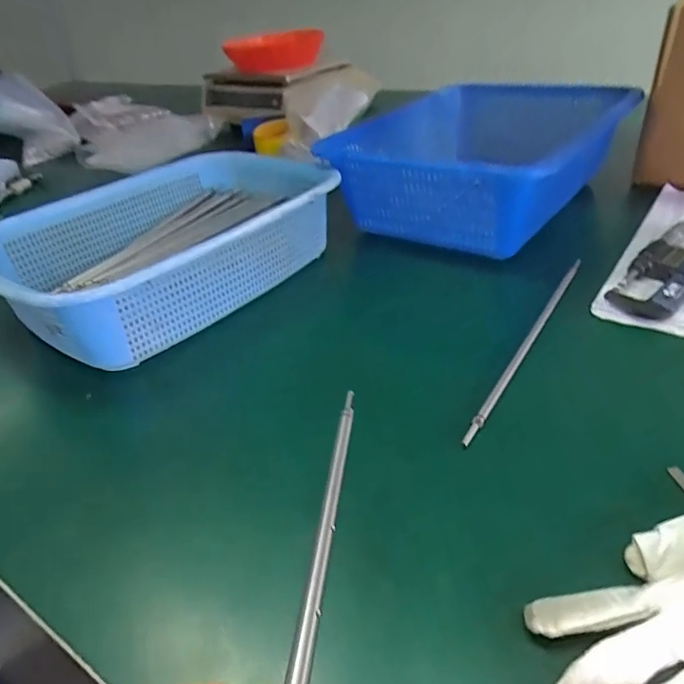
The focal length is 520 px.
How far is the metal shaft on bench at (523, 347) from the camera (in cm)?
41.8
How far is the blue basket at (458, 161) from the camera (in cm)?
62.3
